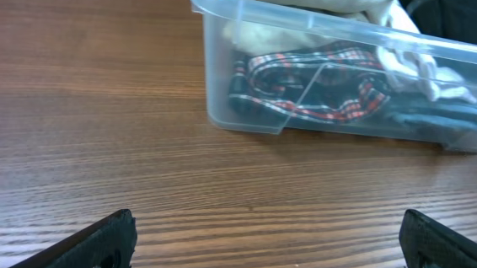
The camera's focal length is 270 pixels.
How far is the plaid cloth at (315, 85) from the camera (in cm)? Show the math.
True size ≈ 12.7 cm
Opposite edges: (229, 96), (384, 77)
Apparent size = √((384 − 229)² + (96 − 77)²) = 156 px
Distance from the camera = focal length × true size / apparent size = 270 × 12.7 / 156 = 22.0 cm
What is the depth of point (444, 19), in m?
0.281
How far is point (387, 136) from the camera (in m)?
0.304
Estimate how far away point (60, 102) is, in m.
0.243
